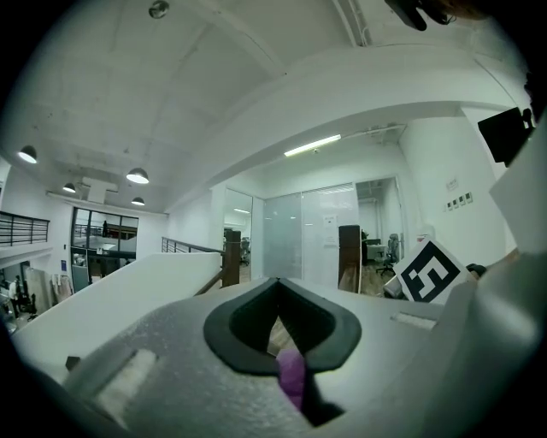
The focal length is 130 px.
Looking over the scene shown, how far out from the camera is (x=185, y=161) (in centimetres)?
330.6

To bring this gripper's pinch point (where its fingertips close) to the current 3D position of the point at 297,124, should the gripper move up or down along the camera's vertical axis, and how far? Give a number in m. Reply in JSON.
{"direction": "up", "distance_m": 0.942}

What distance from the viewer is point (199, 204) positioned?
277.4 centimetres

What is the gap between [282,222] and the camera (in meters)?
3.34

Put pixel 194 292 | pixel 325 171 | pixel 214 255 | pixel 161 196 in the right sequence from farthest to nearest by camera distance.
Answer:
pixel 161 196 > pixel 325 171 > pixel 214 255 > pixel 194 292

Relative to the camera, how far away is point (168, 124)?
2.02 metres

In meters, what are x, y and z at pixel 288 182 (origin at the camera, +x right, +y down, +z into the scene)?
(0.330, -0.904, 3.341)

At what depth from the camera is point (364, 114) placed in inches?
29.15

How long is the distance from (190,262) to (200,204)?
1.94 m

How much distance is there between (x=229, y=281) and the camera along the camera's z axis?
1.46 metres

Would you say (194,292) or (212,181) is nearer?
(194,292)

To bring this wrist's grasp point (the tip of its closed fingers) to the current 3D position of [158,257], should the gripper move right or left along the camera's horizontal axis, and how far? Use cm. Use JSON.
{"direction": "left", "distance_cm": 113.0}

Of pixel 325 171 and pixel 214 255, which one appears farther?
pixel 325 171

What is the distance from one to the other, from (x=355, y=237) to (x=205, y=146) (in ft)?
10.36

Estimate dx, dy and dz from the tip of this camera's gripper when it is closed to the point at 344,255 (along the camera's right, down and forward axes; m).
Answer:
(0.452, 0.205, 0.677)

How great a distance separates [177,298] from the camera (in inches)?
39.19

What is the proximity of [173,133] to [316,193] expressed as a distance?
374.4 centimetres

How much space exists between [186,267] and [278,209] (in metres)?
2.61

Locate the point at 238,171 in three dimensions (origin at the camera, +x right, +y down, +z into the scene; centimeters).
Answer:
(-54.8, -65.5, 177.2)

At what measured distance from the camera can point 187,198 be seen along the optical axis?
2.96 meters

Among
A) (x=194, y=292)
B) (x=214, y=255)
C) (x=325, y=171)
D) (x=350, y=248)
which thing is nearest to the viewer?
(x=350, y=248)

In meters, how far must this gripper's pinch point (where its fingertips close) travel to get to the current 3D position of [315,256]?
2.87

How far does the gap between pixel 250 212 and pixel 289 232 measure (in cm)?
116.3

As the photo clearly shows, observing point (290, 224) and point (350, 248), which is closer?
point (350, 248)

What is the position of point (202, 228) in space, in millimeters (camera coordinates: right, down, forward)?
(-1545, 256, 2519)

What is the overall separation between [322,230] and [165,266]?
271.2 centimetres

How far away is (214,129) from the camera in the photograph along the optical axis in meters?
2.35
